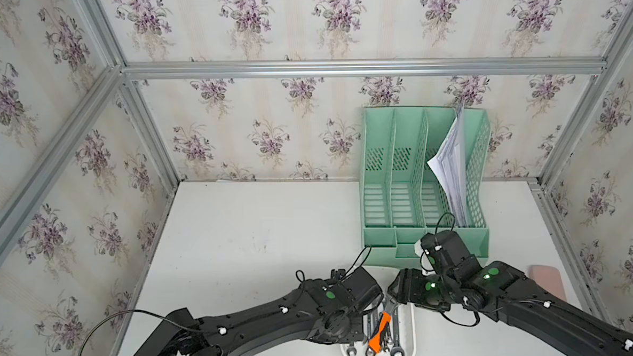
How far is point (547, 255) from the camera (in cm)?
107.6
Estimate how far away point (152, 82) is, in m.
1.010
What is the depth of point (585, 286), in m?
1.037
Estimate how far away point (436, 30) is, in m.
0.933
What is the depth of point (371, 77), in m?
1.034
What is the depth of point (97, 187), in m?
0.910
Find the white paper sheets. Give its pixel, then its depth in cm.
(448, 160), 90.9 cm
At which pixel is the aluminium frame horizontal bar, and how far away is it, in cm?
(193, 64), 97.4 cm
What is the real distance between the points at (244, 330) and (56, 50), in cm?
71.1
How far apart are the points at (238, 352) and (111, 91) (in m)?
0.730
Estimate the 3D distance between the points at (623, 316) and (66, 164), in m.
1.277
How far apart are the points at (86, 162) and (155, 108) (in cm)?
27.3
